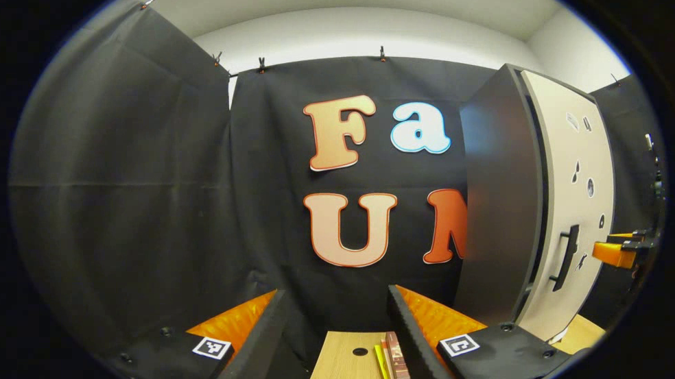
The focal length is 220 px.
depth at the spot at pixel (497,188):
42.1 centimeters
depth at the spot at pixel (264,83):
86.8 centimeters
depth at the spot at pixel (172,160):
48.5 centimeters
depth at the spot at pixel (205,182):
63.3 centimeters
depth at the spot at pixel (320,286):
83.0 centimeters
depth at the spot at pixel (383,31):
91.4 centimeters
